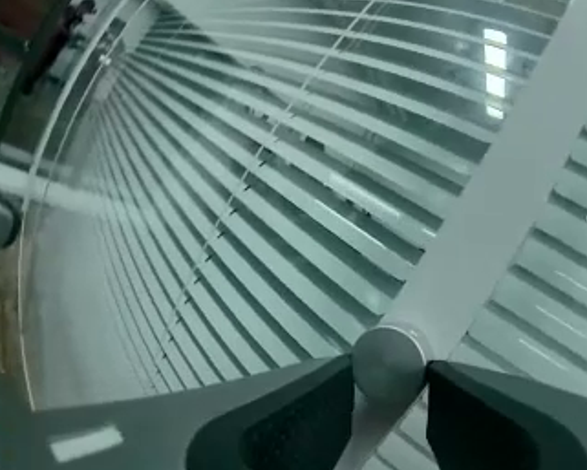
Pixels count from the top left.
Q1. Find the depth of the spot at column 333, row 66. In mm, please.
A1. 208 mm

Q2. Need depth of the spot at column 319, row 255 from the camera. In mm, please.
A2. 179 mm

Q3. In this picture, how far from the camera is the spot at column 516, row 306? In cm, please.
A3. 10.0 cm

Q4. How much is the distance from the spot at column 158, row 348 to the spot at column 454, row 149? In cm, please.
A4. 31.7 cm

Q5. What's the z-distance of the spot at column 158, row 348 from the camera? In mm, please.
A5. 279 mm

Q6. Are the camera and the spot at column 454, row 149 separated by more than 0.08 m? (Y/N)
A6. Y

